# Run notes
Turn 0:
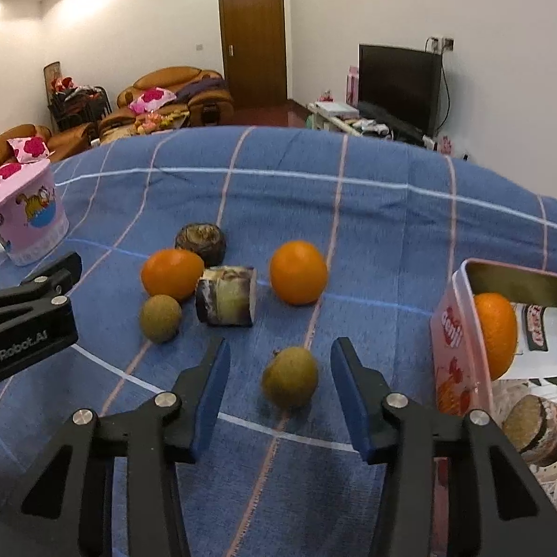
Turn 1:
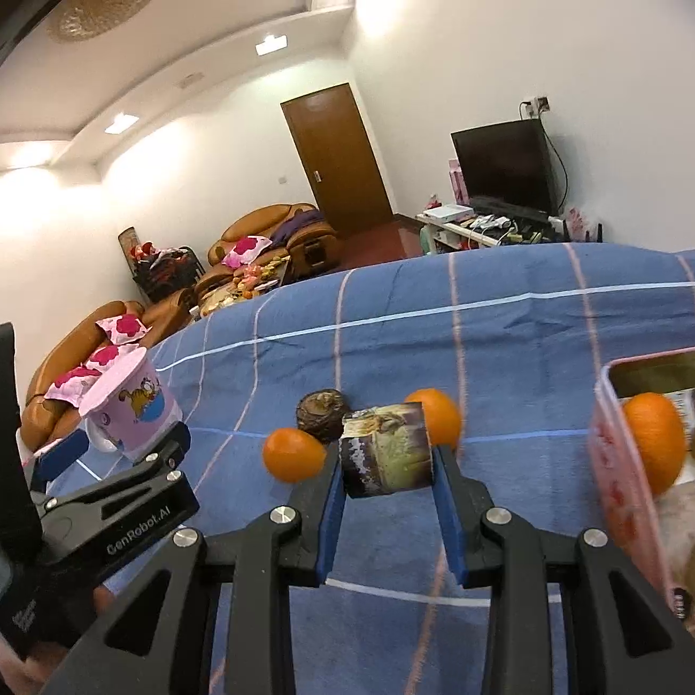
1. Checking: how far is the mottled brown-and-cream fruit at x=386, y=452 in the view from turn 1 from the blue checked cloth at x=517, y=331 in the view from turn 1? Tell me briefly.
approx 0.13 metres
